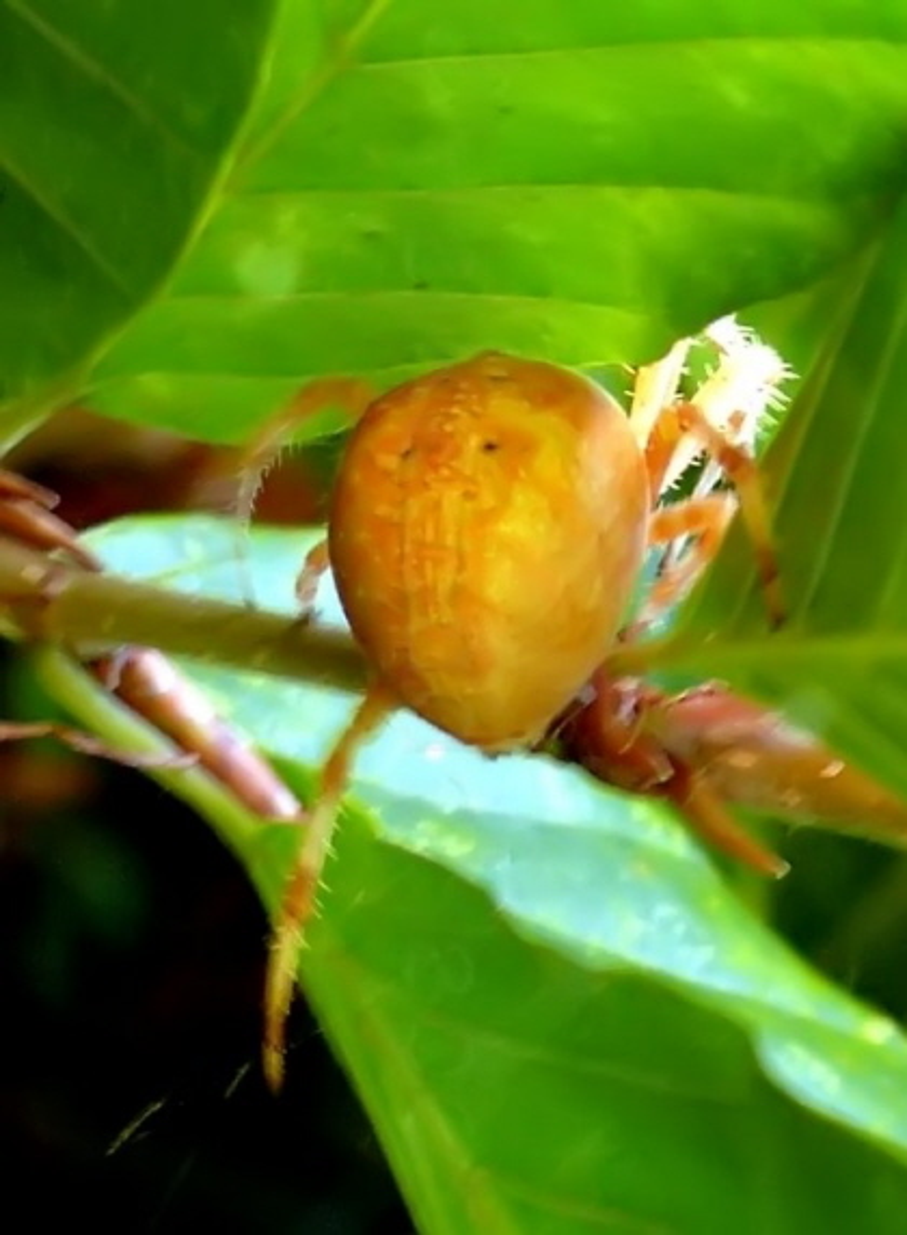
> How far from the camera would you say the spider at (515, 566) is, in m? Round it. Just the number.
0.08
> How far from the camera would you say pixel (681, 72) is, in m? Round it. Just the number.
0.09
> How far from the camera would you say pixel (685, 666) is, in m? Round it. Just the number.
0.09
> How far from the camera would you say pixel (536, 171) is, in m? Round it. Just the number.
0.09
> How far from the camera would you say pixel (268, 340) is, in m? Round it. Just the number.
0.10
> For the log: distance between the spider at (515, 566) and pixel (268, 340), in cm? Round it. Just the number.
2
